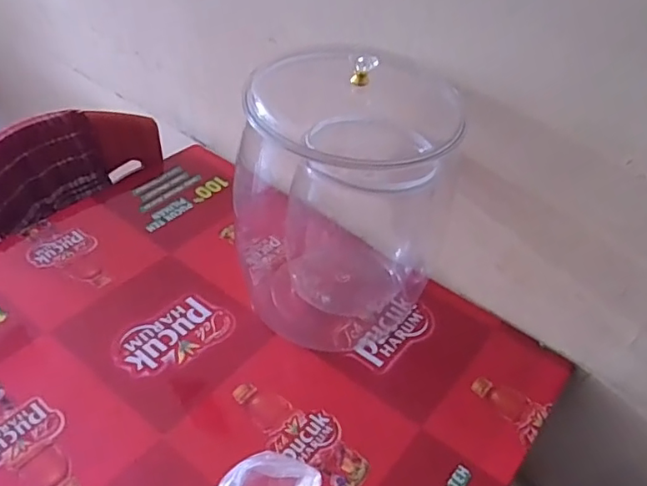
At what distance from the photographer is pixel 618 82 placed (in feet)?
2.062

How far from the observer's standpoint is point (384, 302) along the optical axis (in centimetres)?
86.5

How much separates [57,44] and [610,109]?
4.101 feet

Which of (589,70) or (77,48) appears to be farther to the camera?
(77,48)

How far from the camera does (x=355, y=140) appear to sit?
2.570ft

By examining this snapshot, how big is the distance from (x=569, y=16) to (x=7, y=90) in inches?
63.42

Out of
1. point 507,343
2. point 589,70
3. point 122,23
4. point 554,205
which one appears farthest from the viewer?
point 122,23

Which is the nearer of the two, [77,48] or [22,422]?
[22,422]

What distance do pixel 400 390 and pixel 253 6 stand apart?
0.624 metres

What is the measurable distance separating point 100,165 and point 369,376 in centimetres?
63.4

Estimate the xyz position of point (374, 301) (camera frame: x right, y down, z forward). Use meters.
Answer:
(0.079, 0.089, 0.866)

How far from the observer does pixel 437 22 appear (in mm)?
713

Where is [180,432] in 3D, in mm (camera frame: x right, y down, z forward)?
(-173, 230, 684)

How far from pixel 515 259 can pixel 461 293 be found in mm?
113

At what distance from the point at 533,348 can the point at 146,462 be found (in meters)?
0.551

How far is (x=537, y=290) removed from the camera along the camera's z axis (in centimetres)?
80.6

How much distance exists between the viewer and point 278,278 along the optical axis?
868mm

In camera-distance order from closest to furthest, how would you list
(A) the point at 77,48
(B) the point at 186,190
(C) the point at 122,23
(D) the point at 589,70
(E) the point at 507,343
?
(D) the point at 589,70 < (E) the point at 507,343 < (B) the point at 186,190 < (C) the point at 122,23 < (A) the point at 77,48

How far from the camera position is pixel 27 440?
2.177 ft

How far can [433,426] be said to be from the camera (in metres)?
0.722

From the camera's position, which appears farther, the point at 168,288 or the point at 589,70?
the point at 168,288

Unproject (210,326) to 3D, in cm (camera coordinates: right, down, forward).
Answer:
(-16.3, 12.1, 81.1)

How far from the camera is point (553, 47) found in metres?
0.666
